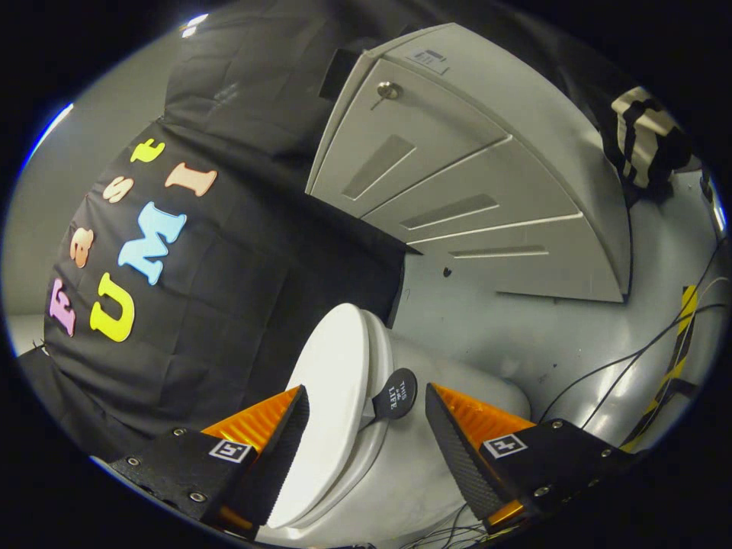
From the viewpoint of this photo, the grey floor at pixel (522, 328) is 49.7 cm away.
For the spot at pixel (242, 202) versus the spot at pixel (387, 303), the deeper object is the spot at pixel (387, 303).
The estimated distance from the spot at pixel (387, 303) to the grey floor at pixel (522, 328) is 77.3 cm.
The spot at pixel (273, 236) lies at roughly 103.5 cm from the camera.
